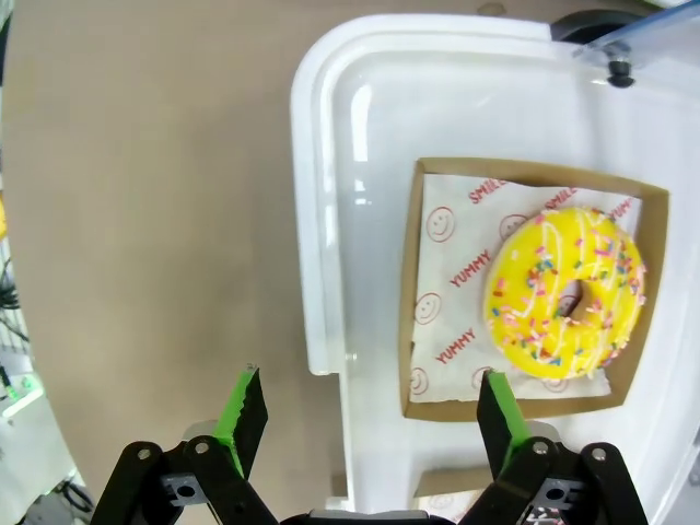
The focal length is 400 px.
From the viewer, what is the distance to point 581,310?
0.186m

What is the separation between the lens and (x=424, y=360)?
0.218 metres

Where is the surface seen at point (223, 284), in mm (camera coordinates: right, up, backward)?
(-75, -8, -225)

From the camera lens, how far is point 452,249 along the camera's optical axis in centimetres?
20.1

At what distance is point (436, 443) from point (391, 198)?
15.5cm

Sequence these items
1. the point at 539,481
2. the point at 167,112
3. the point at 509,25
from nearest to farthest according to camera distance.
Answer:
the point at 539,481 < the point at 509,25 < the point at 167,112

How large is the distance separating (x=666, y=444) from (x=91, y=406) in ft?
1.568

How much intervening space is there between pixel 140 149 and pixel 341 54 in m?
0.132

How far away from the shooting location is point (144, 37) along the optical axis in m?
0.189

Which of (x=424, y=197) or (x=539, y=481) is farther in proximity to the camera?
(x=424, y=197)

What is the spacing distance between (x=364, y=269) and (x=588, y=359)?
13.1cm

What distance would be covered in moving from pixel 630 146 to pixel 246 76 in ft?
0.727

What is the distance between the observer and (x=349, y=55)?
0.546ft

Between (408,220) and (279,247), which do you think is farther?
(279,247)

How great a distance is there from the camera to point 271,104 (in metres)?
0.197

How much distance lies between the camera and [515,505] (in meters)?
0.071

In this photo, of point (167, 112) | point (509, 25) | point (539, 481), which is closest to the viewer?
point (539, 481)

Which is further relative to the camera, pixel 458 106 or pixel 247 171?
pixel 247 171

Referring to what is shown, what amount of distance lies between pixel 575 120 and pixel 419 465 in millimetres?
231

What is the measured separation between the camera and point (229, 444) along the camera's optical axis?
10.0 cm

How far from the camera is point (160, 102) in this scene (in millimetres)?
200

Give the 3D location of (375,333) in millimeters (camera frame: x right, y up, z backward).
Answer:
(14, -34, -216)

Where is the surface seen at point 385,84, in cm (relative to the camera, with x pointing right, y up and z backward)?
(1.7, 9.2, -17.9)
